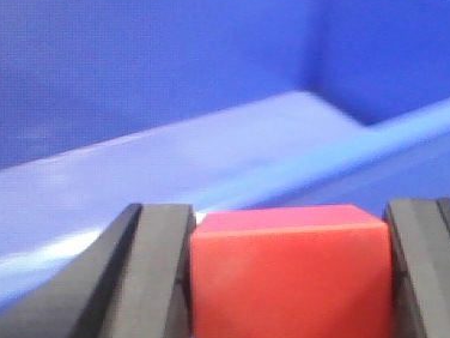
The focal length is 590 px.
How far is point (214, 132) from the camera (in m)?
0.608
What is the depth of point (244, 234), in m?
0.097
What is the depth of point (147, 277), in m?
0.088
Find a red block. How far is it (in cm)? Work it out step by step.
Position in the image: (292, 282)
Opposite edges: (193, 314), (390, 303)
Span in pixels = sqrt((390 - 193)^2 + (314 - 303)^2) = 197 px
Physical span ≈ 3.3 cm
Depth = focal length * physical span / span in pixels = 590 * 3.3 / 197 = 9.9 cm
